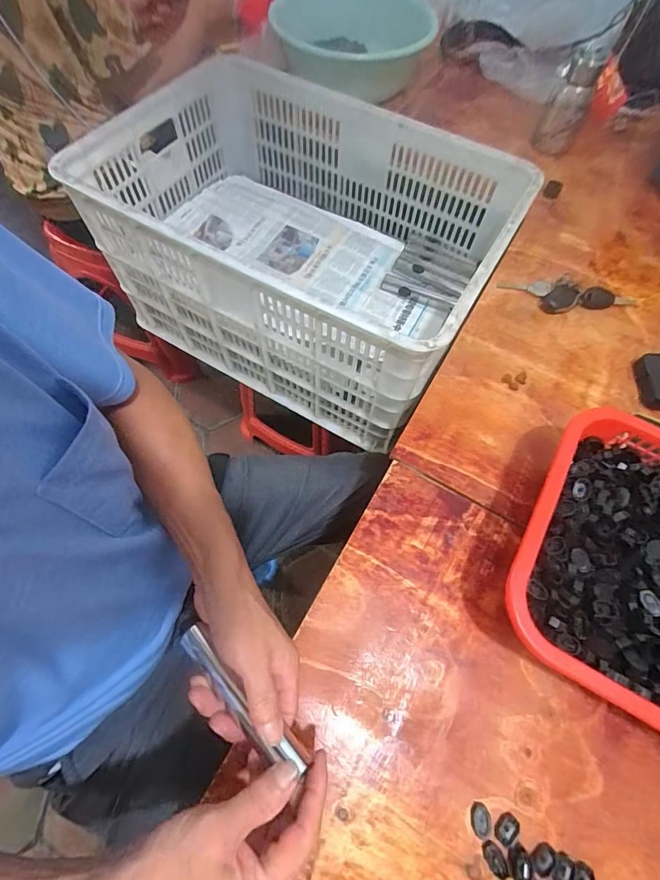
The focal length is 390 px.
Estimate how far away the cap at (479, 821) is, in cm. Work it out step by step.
Edges: (480, 801), (482, 840)
True span ≈ 3.3 cm
Apparent span = √((482 - 480)² + (840 - 801)²) = 39 px
Depth = focal length · true span / apparent span = 390 · 3.3 / 39 = 33.0 cm
